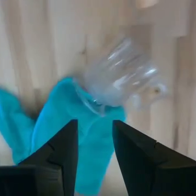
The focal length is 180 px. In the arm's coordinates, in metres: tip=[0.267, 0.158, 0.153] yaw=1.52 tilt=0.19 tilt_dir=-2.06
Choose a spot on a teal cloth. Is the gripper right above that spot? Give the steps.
Teal cloth: at (92, 138)
Going straight down, the gripper lands at: (107, 89)
Error right in the picture ≈ -0.022 m
Error up in the picture ≈ -0.097 m
Picture right, in the arm's axes = (cos(yaw), sin(yaw)) = (cos(1.52), sin(1.52)) = (0.051, 0.999)
Picture up, in the arm's axes = (-sin(yaw), cos(yaw)) = (-0.999, 0.051)
Move = error right · picture right + error up · picture up = -0.022 · (0.051, 0.999) + (-0.097) · (-0.999, 0.051) = (0.096, -0.027) m
Goal = tip + move = (0.267, 0.158) + (0.096, -0.027) = (0.363, 0.131) m
Distance to move = √(0.096² + (-0.027)²) = 0.100 m
Lined up (within 0.02 m)? 0.100 ≥ 0.02, so no
